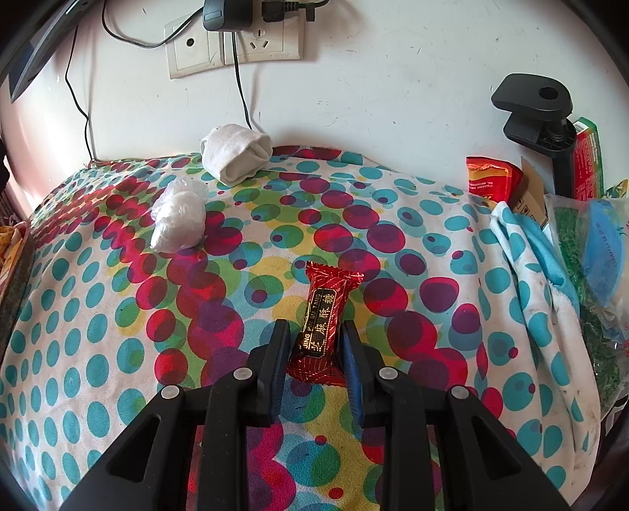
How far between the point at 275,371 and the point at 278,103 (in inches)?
10.07

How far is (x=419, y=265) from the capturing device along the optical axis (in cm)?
15.9

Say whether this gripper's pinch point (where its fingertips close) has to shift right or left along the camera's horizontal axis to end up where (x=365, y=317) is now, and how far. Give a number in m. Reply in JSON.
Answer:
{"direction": "right", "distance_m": 0.029}

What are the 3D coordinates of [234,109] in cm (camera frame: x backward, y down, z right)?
(-22.8, -18.4, -9.2)

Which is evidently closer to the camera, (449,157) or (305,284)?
(305,284)

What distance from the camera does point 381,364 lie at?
89mm

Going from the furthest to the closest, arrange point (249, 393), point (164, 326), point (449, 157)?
point (449, 157) > point (164, 326) > point (249, 393)

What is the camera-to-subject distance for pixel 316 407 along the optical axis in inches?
4.08

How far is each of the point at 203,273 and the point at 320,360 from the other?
100 mm

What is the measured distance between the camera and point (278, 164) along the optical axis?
0.244 m

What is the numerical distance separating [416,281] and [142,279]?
0.649ft

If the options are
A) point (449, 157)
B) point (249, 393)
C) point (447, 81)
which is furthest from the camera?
point (449, 157)

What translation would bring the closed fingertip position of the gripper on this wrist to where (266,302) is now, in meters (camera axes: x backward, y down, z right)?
(-0.013, -0.015, -0.030)

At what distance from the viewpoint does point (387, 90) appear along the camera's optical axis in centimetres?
18.3

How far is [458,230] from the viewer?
0.575 ft

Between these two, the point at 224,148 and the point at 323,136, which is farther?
the point at 323,136

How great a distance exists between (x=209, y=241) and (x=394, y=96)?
0.219 m

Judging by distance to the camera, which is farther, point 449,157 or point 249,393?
point 449,157

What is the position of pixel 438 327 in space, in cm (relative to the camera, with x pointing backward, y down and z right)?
(-12.8, 3.6, 7.5)

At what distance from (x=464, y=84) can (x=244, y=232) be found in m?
0.251

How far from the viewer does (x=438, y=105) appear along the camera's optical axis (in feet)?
0.582

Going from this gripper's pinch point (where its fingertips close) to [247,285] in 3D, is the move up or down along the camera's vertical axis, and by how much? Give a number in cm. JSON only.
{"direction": "up", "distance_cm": 2.4}

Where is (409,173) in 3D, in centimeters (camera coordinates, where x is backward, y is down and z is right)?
(-24.7, -10.7, 11.0)

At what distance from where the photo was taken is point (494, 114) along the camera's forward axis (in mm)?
159

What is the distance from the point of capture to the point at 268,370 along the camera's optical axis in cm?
8.1

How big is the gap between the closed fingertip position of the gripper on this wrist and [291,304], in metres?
0.024

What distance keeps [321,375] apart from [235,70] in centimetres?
28.2
